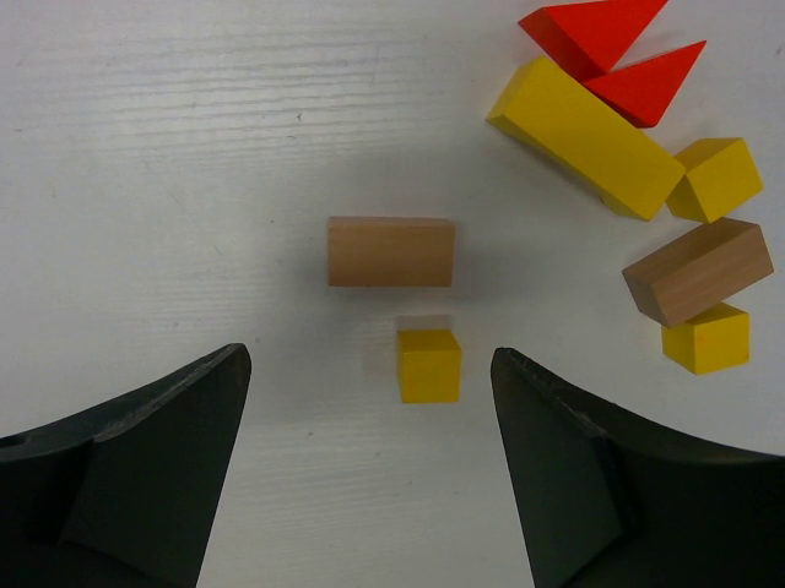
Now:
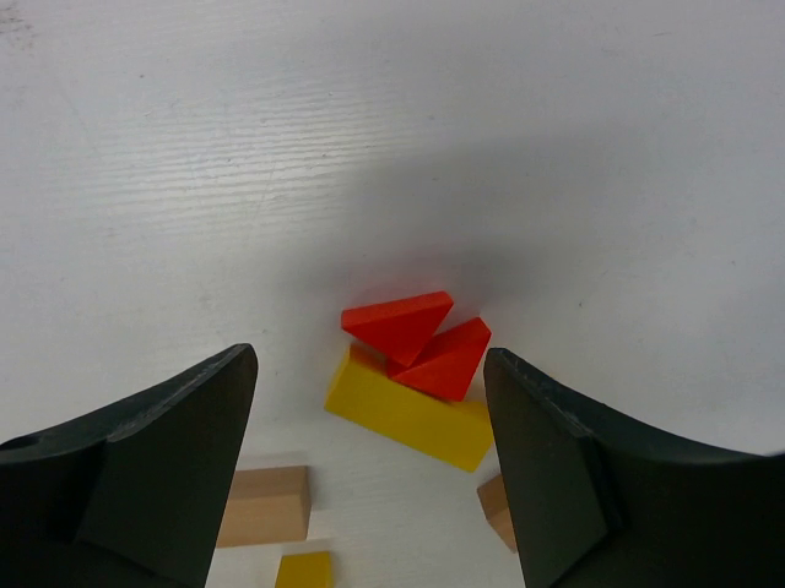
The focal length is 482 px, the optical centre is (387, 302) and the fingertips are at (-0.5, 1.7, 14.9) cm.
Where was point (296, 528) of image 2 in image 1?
[443, 270]
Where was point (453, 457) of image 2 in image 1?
[631, 198]
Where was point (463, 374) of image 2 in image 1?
[663, 91]
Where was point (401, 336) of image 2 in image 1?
[606, 31]
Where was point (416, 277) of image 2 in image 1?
out of view
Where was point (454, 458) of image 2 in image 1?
[632, 200]
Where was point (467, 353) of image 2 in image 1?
[673, 65]
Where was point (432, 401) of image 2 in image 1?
[622, 120]
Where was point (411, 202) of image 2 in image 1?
out of view
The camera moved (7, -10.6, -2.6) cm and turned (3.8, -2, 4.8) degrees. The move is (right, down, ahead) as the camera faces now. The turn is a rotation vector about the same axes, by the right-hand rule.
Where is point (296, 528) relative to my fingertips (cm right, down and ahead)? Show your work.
Match in image 1: (443, 270)
Lens distortion: small
Without the rotation = (443, 270) rotated by (-3.8, 2, -4.8) degrees = (458, 297)
Shift in y = 297 - 528 = -231 px
Pixels from centre = 297 - 302 = -5 px
Depth = (focal length * move down - pixels from centre * move ahead) / shift = (482 * (-10.6) - (-5) * (-2.6)) / (-231) = (-5109.2 - 13) / (-231) = -5122.2 / (-231) = 22.2 cm
Right of the camera: about -4.3 cm
Down from the camera: about 10.6 cm
From the fingertips = (right, down, depth) - fingertips = (-4.3, 10.6, 22.2) - (-0.5, 1.7, 14.9) = (-3.8, 8.9, 7.3) cm
Is that point where the fingertips would close? no
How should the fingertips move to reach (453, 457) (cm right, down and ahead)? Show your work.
Match in image 1: (631, 198)
Lens distortion: small
Without the rotation = (631, 198) rotated by (-3.8, 2, -4.8) degrees = (641, 209)
Shift in y = 209 - 457 = -248 px
Pixels from centre = 209 - 302 = -93 px
Depth = (focal length * move down - pixels from centre * move ahead) / shift = (482 * (-10.6) - (-93) * (-2.6)) / (-248) = (-5109.2 - 241.8) / (-248) = -5351 / (-248) = 21.6 cm
Right of the camera = (x - centre x) * depth / focal length = (453 - 387) * 21.6 / 482 = 3.0 cm
Down from the camera = (y - centre y) * depth / focal length = (457 - 302) * 21.6 / 482 = 6.9 cm
From the fingertips = (right, down, depth) - fingertips = (3.0, 6.9, 21.6) - (-0.5, 1.7, 14.9) = (3.5, 5.2, 6.7) cm
Is that point where the fingertips would close? no
